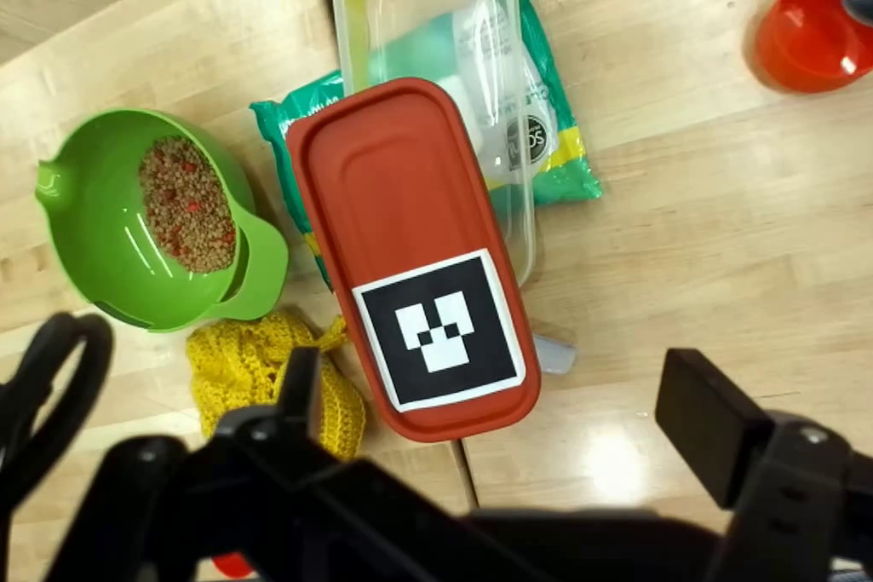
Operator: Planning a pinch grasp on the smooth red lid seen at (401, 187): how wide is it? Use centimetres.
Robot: It measures about 11.5 centimetres.
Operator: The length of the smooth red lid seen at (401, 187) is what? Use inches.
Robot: My estimate is 9.2 inches.
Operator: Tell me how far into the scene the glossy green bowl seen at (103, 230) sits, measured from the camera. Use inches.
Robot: 23.0 inches.
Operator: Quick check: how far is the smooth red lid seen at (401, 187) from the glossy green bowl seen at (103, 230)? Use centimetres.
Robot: roughly 32.7 centimetres
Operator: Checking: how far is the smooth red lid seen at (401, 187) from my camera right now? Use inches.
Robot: Somewhere near 15.8 inches.
